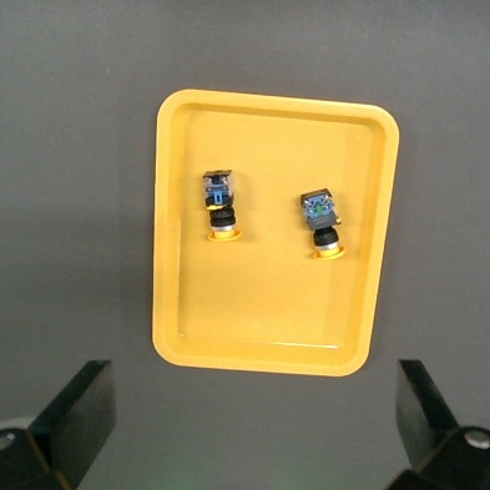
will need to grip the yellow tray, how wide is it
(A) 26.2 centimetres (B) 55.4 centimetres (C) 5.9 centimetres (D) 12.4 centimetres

(A) 26.2 centimetres

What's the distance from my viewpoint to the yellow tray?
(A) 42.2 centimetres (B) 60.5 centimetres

(B) 60.5 centimetres

